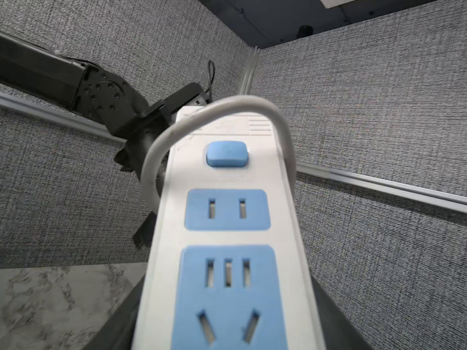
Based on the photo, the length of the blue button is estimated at 0.8 in.
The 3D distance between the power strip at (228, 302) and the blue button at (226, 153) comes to 2.3 in.
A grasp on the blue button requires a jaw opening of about 0.5 in.
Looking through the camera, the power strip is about 2.9 in away.
